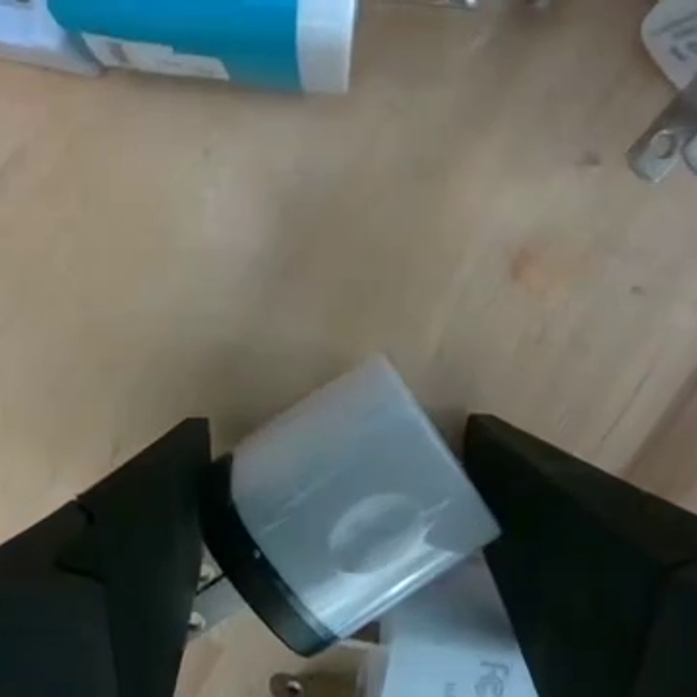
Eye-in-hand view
If the photo were flipped upside down, which of the teal-and-white block at 208,39 or the white adapter block at 355,508 would end up nearer the top edge?
A. the teal-and-white block
B. the white adapter block
B
If someone named the wrong side of the white adapter block at 355,508 for the teal-and-white block at 208,39 from the camera's view, which side would the error say: left or right?
A. right
B. left
A
If this photo were turned upside down, would the white adapter block at 355,508 show up to the left or right of the teal-and-white block at 208,39?
A. right
B. left
B
